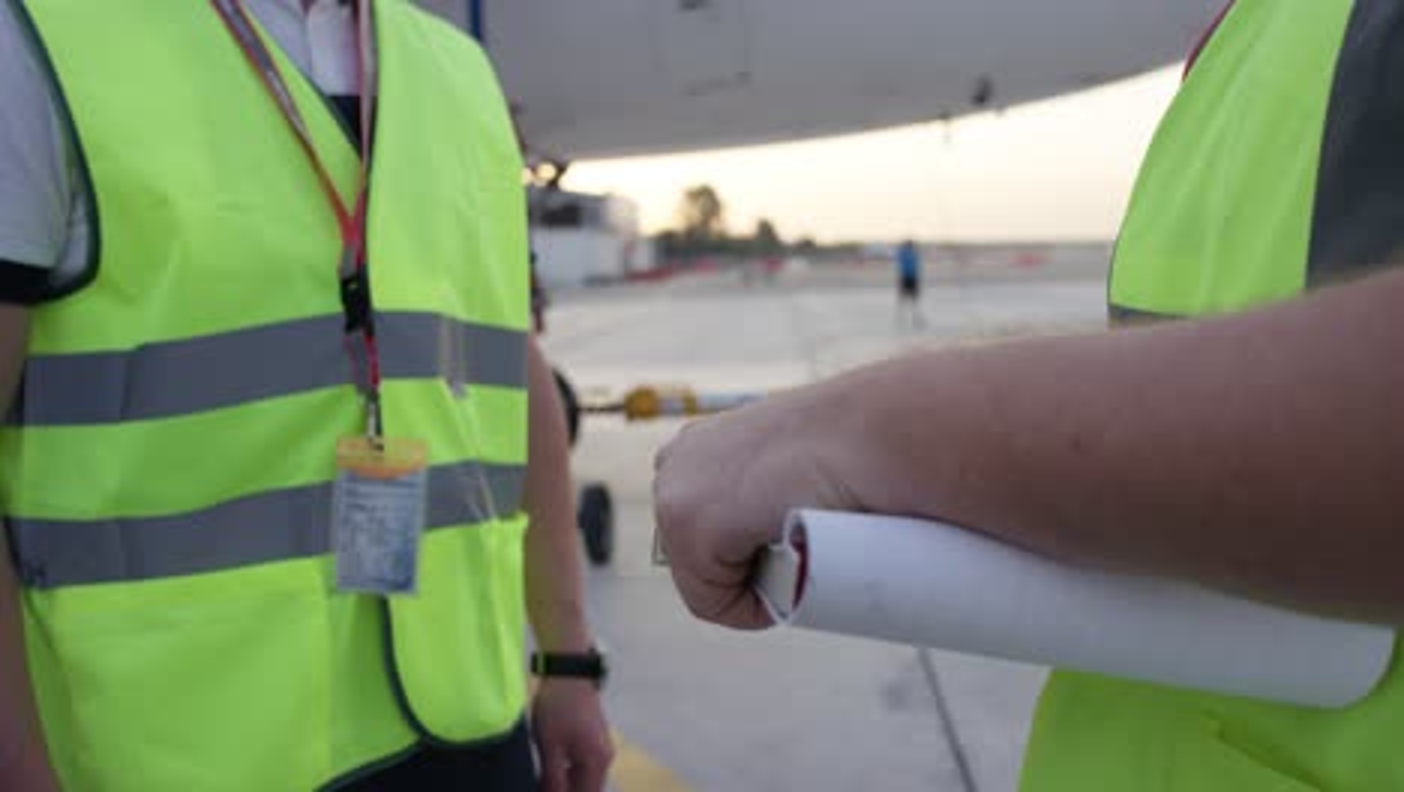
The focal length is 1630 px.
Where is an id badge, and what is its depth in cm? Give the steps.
Pixel: (379, 514)
Edge pixels: (376, 592), (385, 439)
Apparent size = sqrt((385 - 376)^2 + (592 - 439)^2) = 153 px
Actual size: about 11.0 cm
Distance = focal length * actual size / apparent size = 1630 * 11.0 / 153 = 117.2 cm
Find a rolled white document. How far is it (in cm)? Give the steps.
Pixel: (1057, 613)
Edge pixels: (769, 559), (1387, 667)
Apparent size = sqrt((1387 - 769)^2 + (667 - 559)^2) = 627 px
Actual size: about 28.1 cm
Distance = focal length * actual size / apparent size = 1630 * 28.1 / 627 = 73.1 cm
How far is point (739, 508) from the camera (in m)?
0.767
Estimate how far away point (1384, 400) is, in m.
0.665
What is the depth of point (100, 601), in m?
1.086
